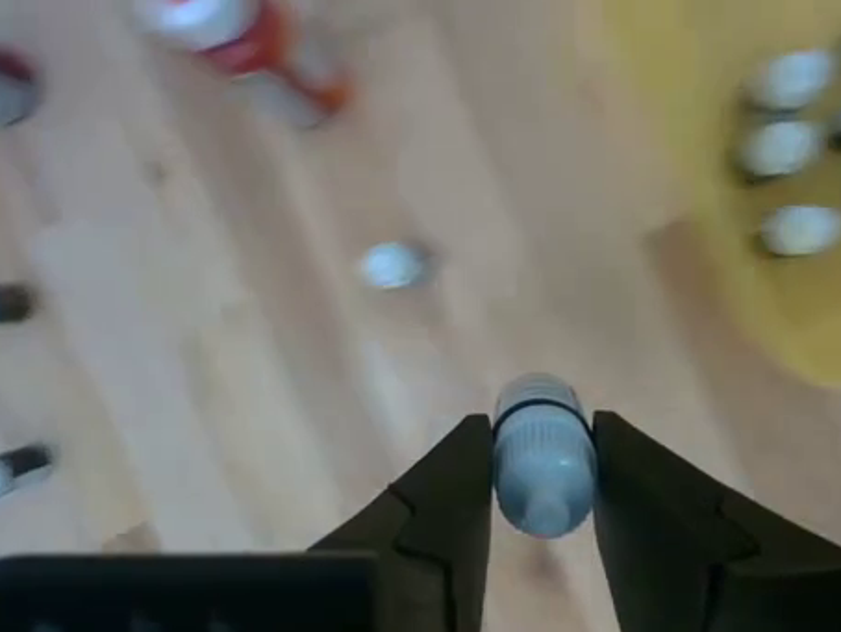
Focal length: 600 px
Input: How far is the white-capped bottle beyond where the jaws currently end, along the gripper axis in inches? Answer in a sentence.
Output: Moving straight along its axis, the tool tip reaches the level of the white-capped bottle after 5.0in.
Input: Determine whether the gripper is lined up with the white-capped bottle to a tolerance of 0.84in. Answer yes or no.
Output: no
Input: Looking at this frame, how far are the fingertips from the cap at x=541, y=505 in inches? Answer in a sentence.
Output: Measured from the fingertips, the cap is 0.8in away.
